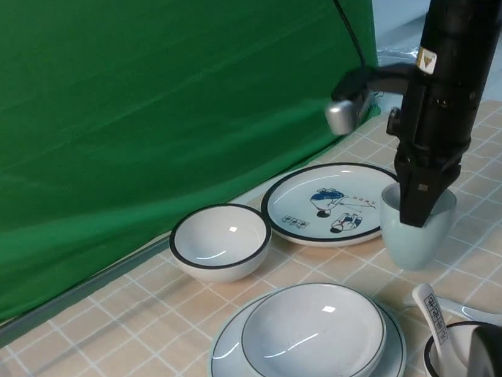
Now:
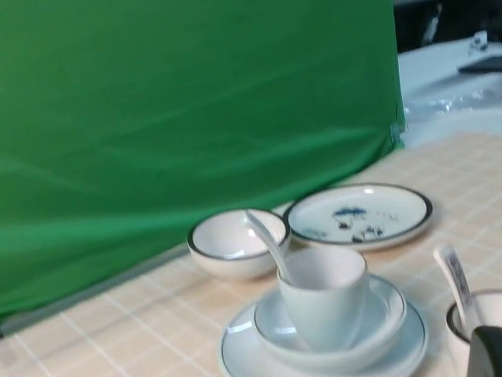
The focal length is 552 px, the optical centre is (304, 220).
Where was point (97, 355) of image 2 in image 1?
[90, 370]
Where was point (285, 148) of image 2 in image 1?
[261, 127]
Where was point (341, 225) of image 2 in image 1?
[319, 212]
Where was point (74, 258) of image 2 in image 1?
[56, 261]
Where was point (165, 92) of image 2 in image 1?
[136, 86]
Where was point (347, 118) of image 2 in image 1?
[322, 89]
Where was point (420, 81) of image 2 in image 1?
[394, 20]
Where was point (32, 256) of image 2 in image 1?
[14, 265]
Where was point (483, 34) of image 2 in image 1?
out of view
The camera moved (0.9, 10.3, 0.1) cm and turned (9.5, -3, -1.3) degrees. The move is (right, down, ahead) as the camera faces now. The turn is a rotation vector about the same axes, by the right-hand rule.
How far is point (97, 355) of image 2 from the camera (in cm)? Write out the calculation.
Match in image 1: (90, 370)
Lens distortion: small
With the camera's turn undone = (90, 370) rotated by (-9.5, 3, 1.3) degrees = (106, 465)
Parallax in y = 465 − 355 = 110 px
Pixels from centre = 465 − 220 = 245 px
Depth = (focal length × move down − pixels from centre × move ahead) / parallax = (552 × 10.3 − 245 × 0.1) / 110 = (5685.6 − 24.5) / 110 = 5661.1 / 110 = 51.5 cm
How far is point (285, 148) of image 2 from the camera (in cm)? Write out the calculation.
Match in image 1: (261, 127)
Lens distortion: small
With the camera's turn undone = (261, 127) rotated by (-9.5, 3, 1.3) degrees = (292, 219)
Parallax in y = 219 − 148 = 71 px
Pixels from centre = 219 − 220 = -1 px
Depth = (focal length × move down − pixels from centre × move ahead) / parallax = (552 × 10.3 − (-1) × 0.1) / 71 = (5685.6 − (-0.1)) / 71 = 5685.7 / 71 = 80.1 cm
